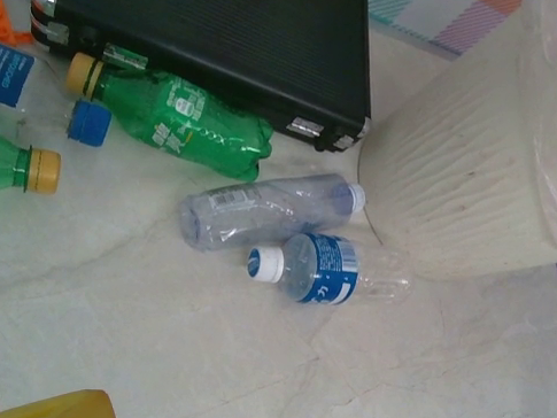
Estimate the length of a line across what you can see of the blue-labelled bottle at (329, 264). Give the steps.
Real size ≈ 5.9 cm
Edge pixels: (328, 303), (331, 237)
Size in the image = √((331 − 328)² + (303 − 237)²) = 66 px
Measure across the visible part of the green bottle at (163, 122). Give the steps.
Real size ≈ 5.8 cm
Edge pixels: (152, 145), (184, 80)
Size in the image = √((184 − 152)² + (145 − 80)²) = 72 px
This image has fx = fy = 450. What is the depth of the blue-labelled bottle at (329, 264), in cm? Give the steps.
Depth = focal length × real size ÷ size in the image = 450 × 5.9 ÷ 66 = 40.2 cm
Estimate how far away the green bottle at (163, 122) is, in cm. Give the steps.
Depth = focal length × real size ÷ size in the image = 450 × 5.8 ÷ 72 = 36.2 cm
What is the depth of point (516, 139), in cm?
34.1
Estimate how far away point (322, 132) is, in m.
0.45
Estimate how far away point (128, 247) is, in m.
0.36
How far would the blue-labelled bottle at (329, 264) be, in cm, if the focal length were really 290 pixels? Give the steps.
Depth = focal length × real size ÷ size in the image = 290 × 5.9 ÷ 66 = 25.9 cm
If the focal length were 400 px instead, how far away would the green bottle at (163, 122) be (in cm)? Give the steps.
Depth = focal length × real size ÷ size in the image = 400 × 5.8 ÷ 72 = 32.2 cm
